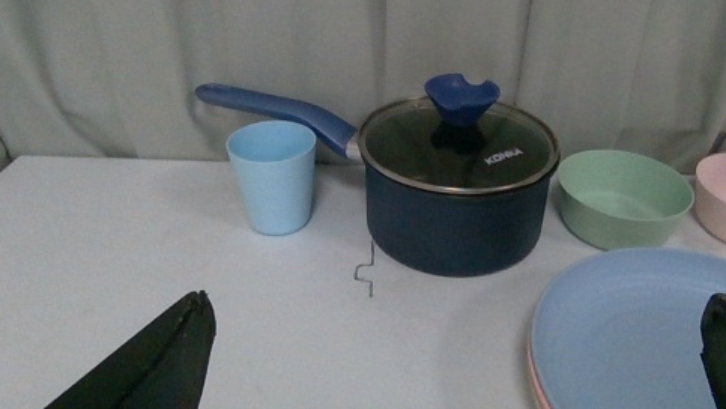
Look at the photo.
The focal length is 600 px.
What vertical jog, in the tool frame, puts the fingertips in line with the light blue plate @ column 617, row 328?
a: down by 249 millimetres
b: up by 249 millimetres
a: down by 249 millimetres
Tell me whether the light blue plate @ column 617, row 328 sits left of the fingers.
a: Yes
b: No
b: No
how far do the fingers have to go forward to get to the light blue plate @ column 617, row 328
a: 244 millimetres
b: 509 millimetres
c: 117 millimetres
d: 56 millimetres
a: 244 millimetres
